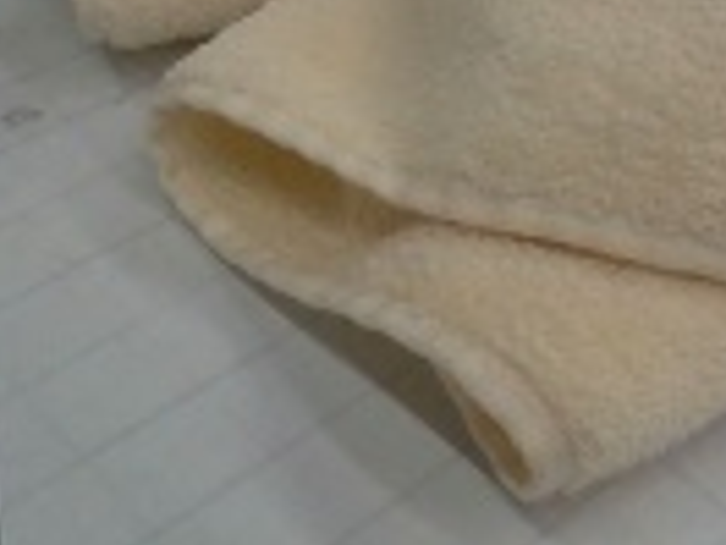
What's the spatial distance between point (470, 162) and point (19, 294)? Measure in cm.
8.6 centimetres
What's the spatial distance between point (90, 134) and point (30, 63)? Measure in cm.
3.1 centimetres
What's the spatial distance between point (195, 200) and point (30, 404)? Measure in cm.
5.3 centimetres
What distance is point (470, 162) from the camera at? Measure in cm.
19.3 centimetres
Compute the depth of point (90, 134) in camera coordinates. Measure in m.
0.252 metres
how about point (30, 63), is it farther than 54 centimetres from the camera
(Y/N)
N
